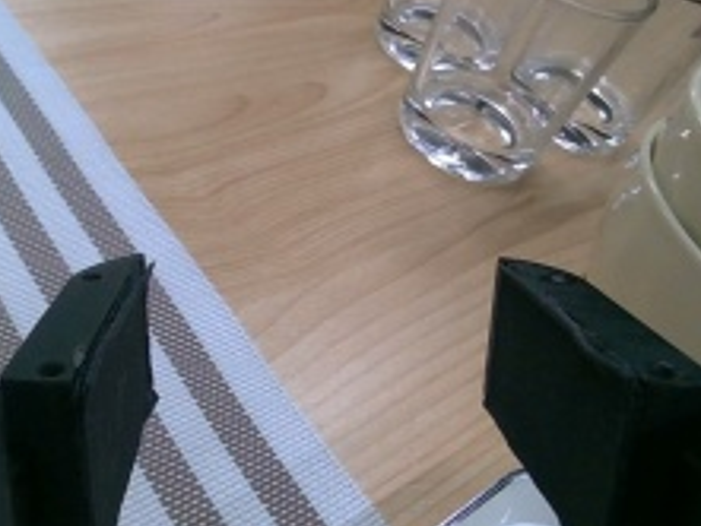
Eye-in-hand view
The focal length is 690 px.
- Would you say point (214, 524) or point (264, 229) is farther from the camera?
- point (264, 229)
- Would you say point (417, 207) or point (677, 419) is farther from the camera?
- point (417, 207)
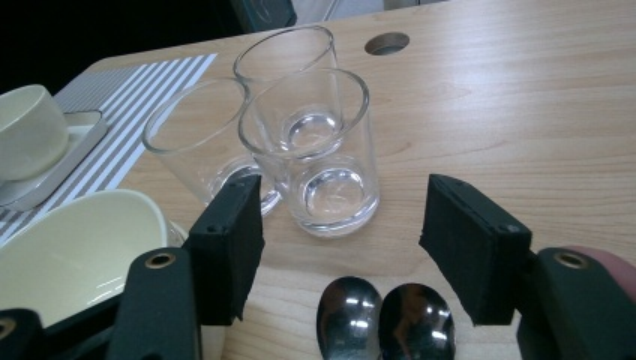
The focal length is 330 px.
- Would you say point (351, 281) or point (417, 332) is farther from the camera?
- point (351, 281)
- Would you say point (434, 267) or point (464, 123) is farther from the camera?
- point (464, 123)
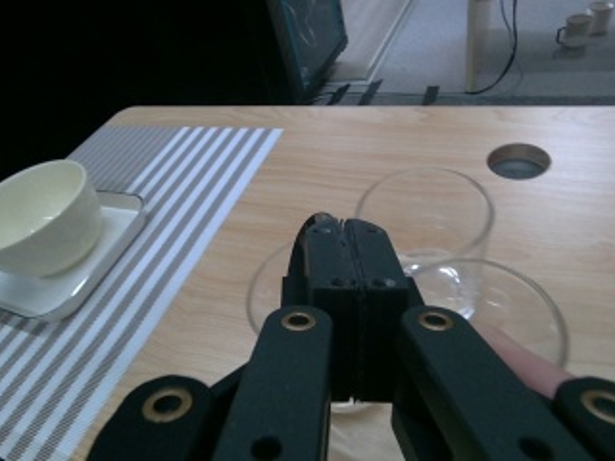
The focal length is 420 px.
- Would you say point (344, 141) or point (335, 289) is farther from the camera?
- point (344, 141)
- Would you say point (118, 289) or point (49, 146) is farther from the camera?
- point (49, 146)
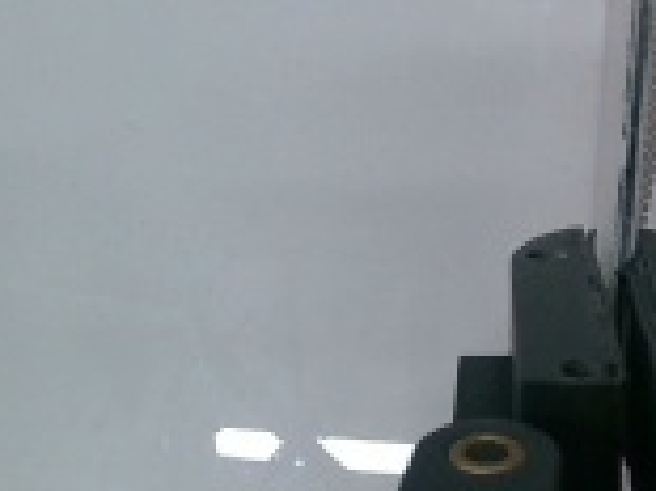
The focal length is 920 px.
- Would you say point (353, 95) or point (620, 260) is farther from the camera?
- point (353, 95)
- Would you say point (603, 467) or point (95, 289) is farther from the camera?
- point (95, 289)
